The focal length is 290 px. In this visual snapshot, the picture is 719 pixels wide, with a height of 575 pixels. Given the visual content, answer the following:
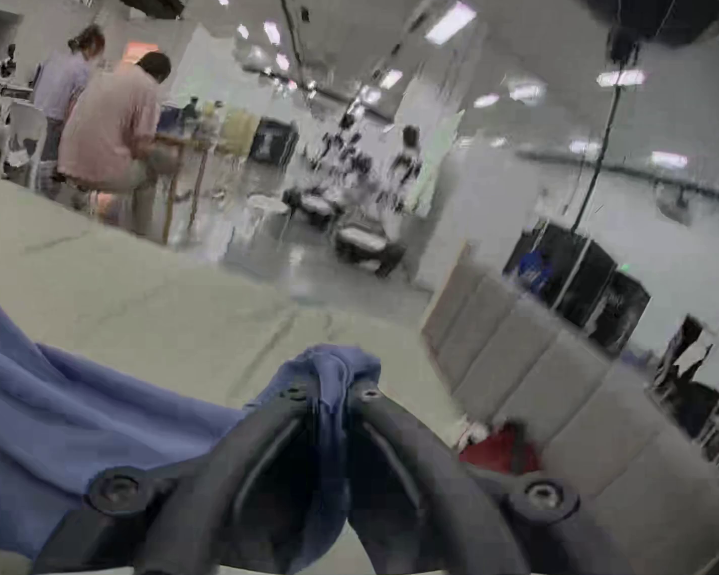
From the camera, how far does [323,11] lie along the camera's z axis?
4654mm

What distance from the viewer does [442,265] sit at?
3.061 metres

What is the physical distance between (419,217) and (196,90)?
5.994 metres

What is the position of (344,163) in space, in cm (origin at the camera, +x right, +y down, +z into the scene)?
(-17.0, -151.8, 328.7)

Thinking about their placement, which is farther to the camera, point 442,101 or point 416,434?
point 442,101

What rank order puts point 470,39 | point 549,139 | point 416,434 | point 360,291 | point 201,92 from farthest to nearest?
point 549,139 → point 201,92 → point 470,39 → point 360,291 → point 416,434

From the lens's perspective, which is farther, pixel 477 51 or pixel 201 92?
pixel 201 92

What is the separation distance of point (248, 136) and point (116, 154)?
6282 millimetres

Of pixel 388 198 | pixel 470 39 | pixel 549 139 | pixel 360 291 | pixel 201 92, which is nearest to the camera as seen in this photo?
pixel 360 291

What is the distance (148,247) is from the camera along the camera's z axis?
2.475 ft

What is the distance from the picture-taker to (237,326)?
0.671 m

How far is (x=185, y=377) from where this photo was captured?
1.529 ft

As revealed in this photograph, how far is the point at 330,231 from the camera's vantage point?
379.2 cm

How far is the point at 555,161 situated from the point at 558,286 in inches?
203.52

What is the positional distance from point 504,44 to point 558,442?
7.218 meters

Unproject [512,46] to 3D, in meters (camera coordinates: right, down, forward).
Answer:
(3.483, -5.026, 4.085)

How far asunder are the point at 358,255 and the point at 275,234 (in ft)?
2.968

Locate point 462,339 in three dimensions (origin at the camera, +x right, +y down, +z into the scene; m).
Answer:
(0.309, 0.160, 0.822)

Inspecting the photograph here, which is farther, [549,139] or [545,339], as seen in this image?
[549,139]

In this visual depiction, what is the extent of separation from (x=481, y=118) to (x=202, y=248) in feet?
22.662

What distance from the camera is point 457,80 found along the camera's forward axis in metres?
4.524

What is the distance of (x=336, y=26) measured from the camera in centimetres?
512.1

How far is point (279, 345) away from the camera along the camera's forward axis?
689mm
